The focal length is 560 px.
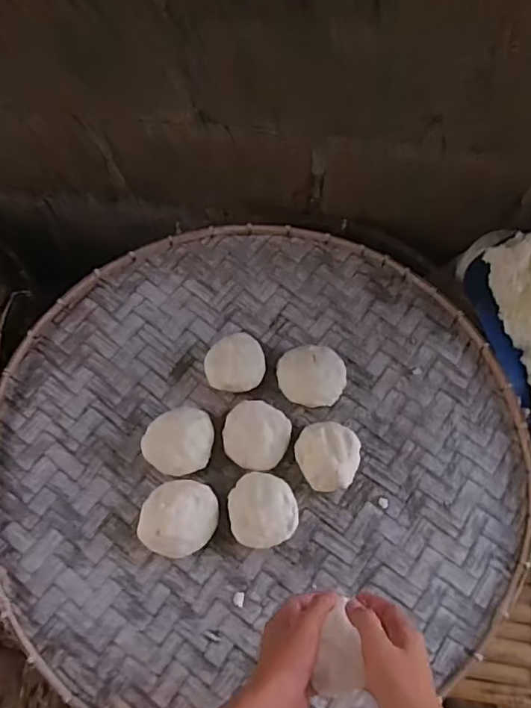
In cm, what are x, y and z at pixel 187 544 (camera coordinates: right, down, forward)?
(-9.7, 23.6, 68.0)

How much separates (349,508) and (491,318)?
35.1 centimetres

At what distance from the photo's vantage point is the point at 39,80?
77.0 cm

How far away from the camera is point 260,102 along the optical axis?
0.765 metres

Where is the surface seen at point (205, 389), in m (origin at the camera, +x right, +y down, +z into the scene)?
(-0.085, 0.052, 0.801)

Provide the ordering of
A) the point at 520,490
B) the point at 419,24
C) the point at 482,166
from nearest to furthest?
1. the point at 419,24
2. the point at 520,490
3. the point at 482,166

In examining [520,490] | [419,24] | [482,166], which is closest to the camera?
[419,24]

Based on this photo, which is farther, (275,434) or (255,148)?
(255,148)

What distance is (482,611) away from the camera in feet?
2.158

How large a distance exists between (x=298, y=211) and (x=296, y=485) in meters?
0.455

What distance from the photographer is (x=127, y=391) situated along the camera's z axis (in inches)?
31.21

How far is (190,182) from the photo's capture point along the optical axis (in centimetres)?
92.7

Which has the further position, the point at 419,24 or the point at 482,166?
the point at 482,166

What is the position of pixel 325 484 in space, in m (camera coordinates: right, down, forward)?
(0.077, 0.168, 0.706)

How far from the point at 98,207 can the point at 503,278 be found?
0.662 m

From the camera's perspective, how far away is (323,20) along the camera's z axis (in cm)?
65.2

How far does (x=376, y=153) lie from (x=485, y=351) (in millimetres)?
322

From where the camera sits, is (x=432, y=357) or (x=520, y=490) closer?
(x=520, y=490)

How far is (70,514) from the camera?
0.709 m

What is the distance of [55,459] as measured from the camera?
2.421 feet

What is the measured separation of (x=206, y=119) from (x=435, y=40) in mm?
311

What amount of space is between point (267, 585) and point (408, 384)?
1.100 feet

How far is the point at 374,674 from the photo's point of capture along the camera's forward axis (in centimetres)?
48.0
